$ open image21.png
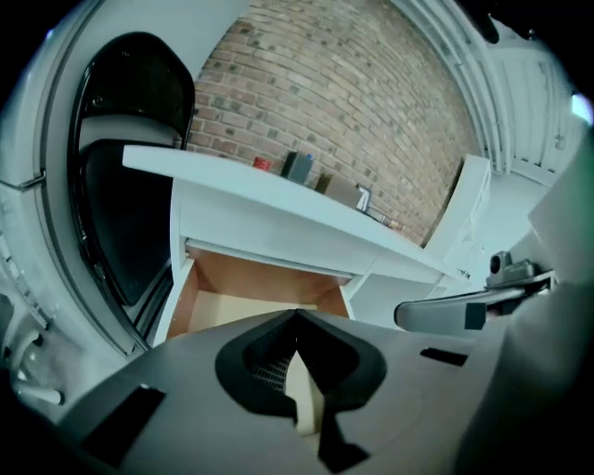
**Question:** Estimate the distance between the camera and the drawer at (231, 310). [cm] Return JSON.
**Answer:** {"answer_cm": 23.4}

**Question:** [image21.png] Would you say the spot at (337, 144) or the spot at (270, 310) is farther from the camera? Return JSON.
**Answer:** {"answer": "spot at (337, 144)"}

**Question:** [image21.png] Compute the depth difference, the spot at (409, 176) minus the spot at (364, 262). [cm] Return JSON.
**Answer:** {"answer_cm": 58.0}

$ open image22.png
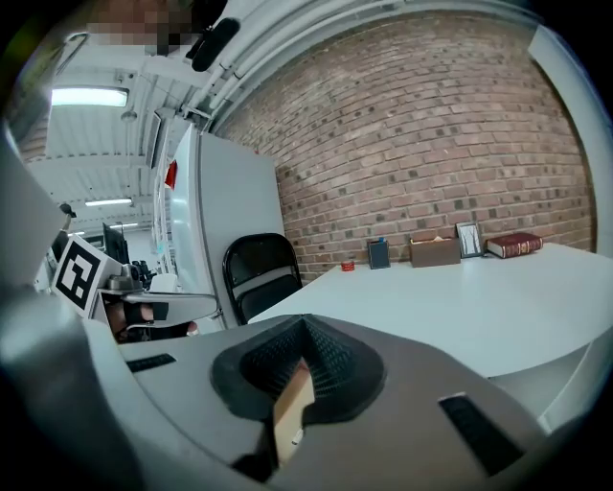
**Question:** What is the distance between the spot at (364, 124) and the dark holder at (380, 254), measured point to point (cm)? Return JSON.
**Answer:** {"answer_cm": 69.4}

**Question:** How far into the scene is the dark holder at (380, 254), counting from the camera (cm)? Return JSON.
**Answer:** {"answer_cm": 59.6}

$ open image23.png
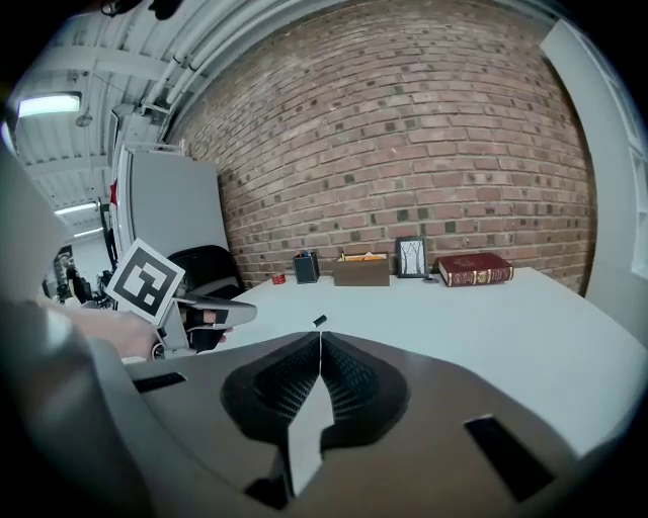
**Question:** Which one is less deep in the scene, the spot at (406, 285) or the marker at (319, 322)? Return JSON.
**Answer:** {"answer": "marker at (319, 322)"}

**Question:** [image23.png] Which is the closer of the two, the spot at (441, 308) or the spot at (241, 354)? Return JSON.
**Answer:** {"answer": "spot at (241, 354)"}

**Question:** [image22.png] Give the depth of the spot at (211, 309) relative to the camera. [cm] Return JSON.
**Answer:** {"answer_cm": 14.3}

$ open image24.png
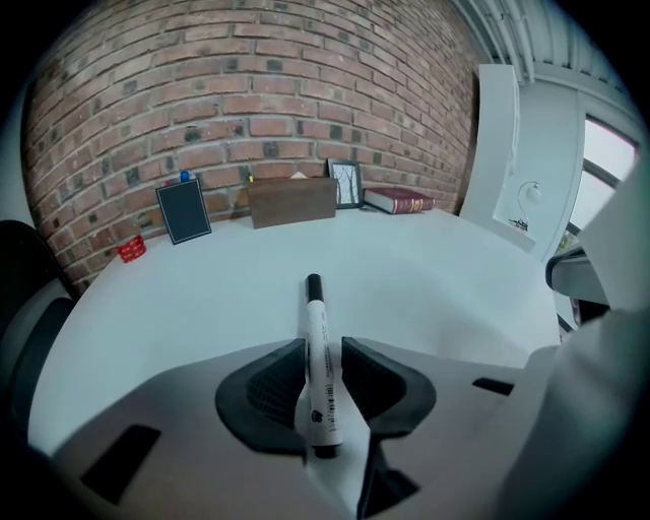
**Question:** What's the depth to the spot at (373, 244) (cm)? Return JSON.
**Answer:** {"answer_cm": 26.6}

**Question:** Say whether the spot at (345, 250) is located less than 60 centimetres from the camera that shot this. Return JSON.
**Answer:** {"answer": true}

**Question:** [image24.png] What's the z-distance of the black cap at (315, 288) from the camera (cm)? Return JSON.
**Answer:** {"answer_cm": 14.7}

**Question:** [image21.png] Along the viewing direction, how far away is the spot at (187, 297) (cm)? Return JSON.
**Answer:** {"answer_cm": 16.1}

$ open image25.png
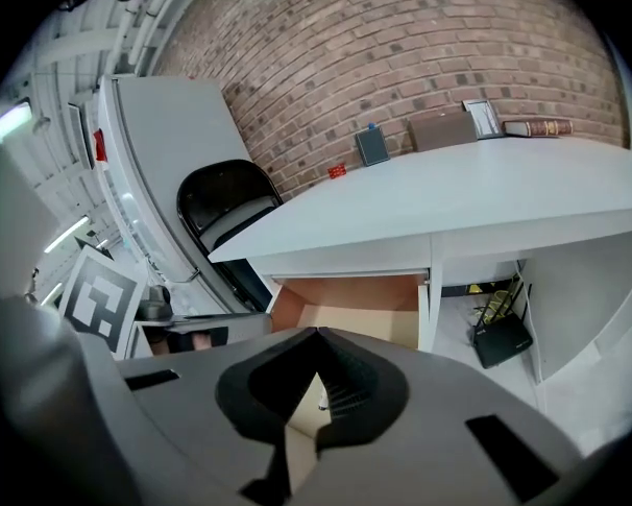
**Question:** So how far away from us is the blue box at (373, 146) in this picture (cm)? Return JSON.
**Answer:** {"answer_cm": 44.6}

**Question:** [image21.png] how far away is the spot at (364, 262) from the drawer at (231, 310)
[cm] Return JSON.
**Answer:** {"answer_cm": 25.8}

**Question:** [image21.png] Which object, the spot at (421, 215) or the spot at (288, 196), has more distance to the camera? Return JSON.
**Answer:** {"answer": "spot at (421, 215)"}

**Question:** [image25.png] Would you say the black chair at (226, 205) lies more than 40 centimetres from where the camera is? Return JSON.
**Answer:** {"answer": true}

